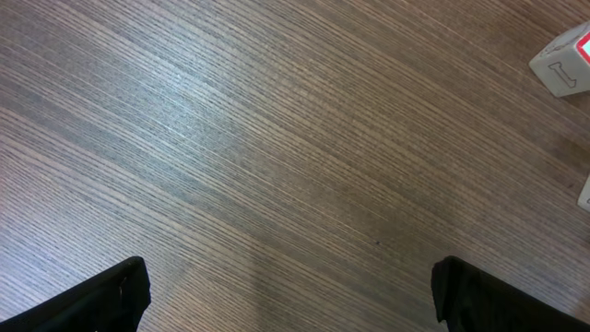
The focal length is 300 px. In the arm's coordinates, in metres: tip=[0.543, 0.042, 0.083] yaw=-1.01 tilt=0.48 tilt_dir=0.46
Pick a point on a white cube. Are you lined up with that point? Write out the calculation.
White cube: at (560, 65)
Spot straight below the gripper: (287, 222)
Gap right in the picture ≈ 0.160 m
Gap up in the picture ≈ 0.097 m
Picture right, in the arm's axes = (cos(yaw), sin(yaw)) = (cos(-1.01), sin(-1.01)) = (0.532, -0.847)
Picture up, in the arm's axes = (-sin(yaw), cos(yaw)) = (0.847, 0.532)
Move = gap right · picture right + gap up · picture up = 0.160 · (0.532, -0.847) + 0.097 · (0.847, 0.532) = (0.167, -0.084) m
Target = tip + move = (0.543, 0.042) + (0.167, -0.084) = (0.710, -0.042) m
Length of the move = √(0.167² + (-0.084)²) = 0.187 m
Lined up (within 0.02 m)? 0.187 ≥ 0.02, so no
